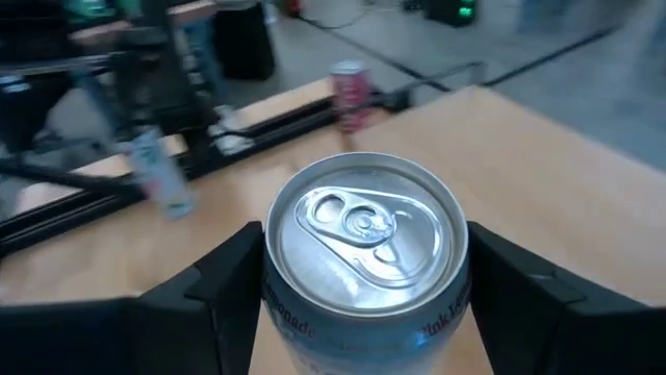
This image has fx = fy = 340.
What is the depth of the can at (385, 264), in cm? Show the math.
Physical span ≈ 5.3 cm
Edge pixels: (264, 264), (467, 264)
Span in the image = 467 − 264 = 203 px
Distance from the camera = focal length × physical span / span in the image = 340 × 5.3 / 203 = 8.9 cm
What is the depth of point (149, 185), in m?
0.493
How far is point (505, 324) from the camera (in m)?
0.083
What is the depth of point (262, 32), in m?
2.500
